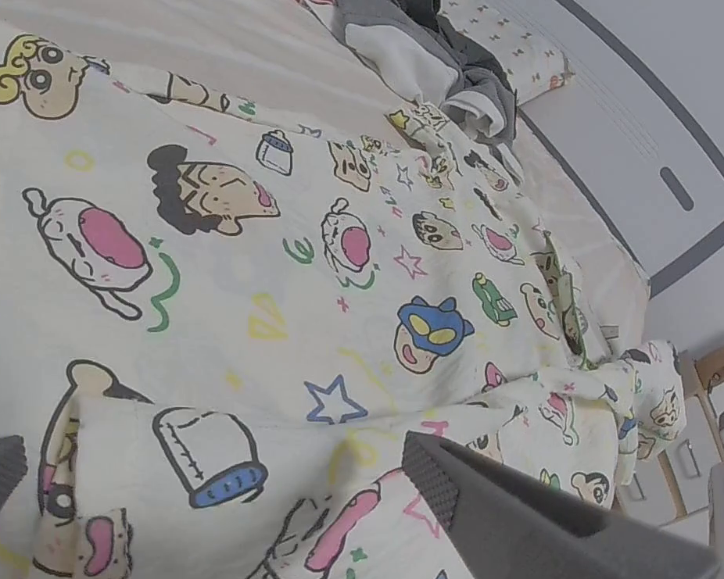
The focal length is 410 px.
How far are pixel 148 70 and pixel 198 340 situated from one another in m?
0.149

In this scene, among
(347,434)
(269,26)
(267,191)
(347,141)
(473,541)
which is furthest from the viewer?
(269,26)

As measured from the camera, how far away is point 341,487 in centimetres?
11.7

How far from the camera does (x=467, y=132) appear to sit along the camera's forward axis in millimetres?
566

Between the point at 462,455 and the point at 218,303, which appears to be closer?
the point at 462,455

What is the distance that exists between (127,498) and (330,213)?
7.19 inches

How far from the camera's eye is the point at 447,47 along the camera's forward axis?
0.574 meters

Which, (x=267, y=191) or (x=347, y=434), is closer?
(x=347, y=434)

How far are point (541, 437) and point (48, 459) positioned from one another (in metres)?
0.244

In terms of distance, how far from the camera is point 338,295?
191 mm

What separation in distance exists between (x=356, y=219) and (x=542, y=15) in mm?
1595

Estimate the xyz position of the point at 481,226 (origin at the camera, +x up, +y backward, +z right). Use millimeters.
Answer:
(55, -384, 111)

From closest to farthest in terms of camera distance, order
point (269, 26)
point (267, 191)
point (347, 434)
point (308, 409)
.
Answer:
1. point (347, 434)
2. point (308, 409)
3. point (267, 191)
4. point (269, 26)

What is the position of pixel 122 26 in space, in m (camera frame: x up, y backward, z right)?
(0.176, -0.201, -0.146)

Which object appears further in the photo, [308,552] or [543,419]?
[543,419]

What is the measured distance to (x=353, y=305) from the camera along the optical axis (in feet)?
0.646

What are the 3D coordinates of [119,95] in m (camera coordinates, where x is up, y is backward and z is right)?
(0.087, -0.144, -0.103)

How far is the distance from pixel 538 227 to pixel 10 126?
47.9cm

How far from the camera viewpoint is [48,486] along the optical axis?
7.2 cm

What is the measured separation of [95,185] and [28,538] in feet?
0.399

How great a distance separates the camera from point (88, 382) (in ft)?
0.310

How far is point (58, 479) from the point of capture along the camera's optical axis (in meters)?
0.074

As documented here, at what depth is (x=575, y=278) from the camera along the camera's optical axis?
1.479 ft
